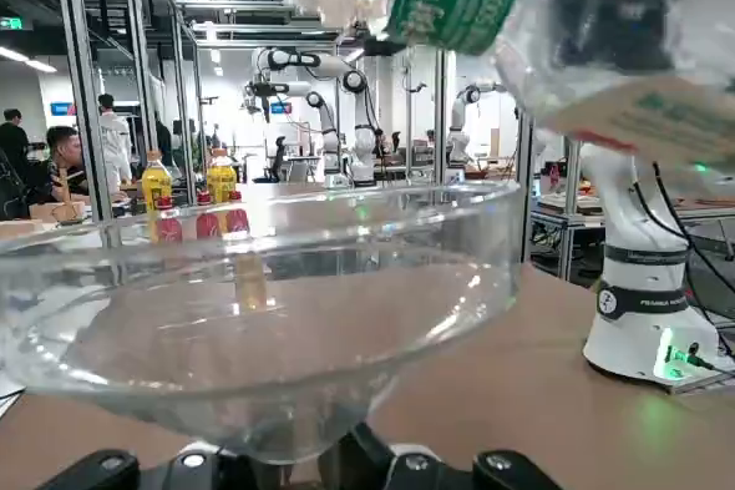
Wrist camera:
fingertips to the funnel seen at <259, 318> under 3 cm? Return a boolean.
false
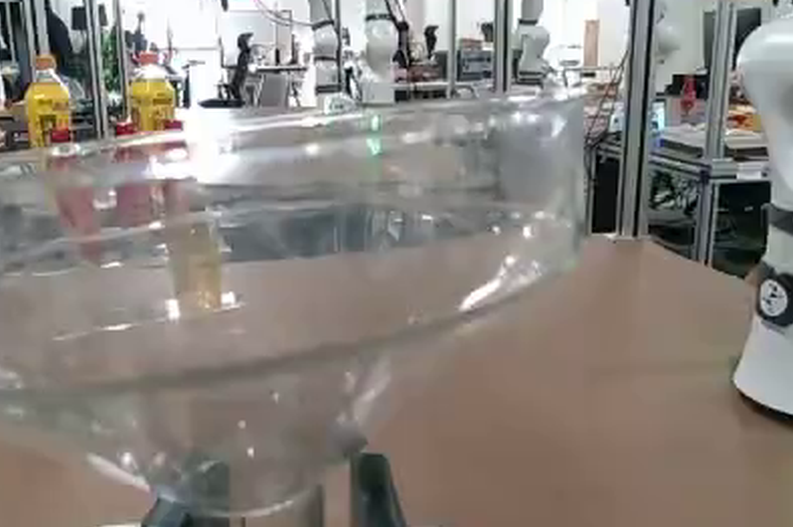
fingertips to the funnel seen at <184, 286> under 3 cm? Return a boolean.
false
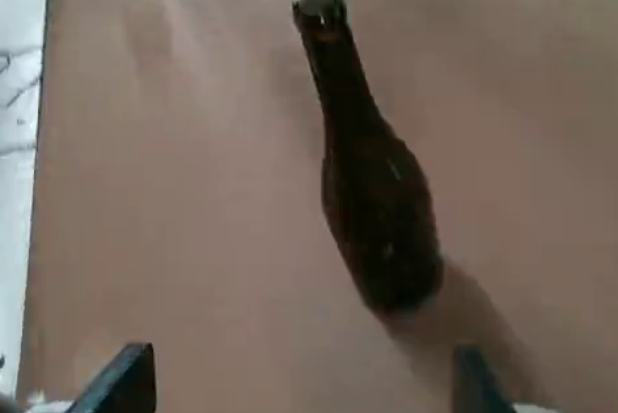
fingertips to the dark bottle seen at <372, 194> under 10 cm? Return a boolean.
false
